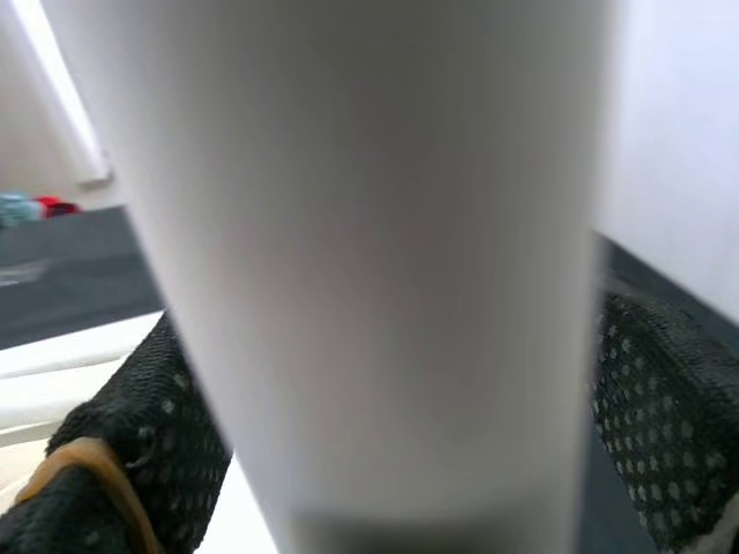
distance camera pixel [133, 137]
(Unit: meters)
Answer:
Approximately 0.049 m.
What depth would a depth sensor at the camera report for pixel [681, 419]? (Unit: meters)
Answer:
Approximately 0.060 m.
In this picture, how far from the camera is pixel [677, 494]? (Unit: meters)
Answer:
Approximately 0.062 m.
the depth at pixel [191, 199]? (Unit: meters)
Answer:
Approximately 0.050 m.
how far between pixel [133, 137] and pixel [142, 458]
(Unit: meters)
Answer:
Approximately 0.038 m.
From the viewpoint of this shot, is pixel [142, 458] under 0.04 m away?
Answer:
No.
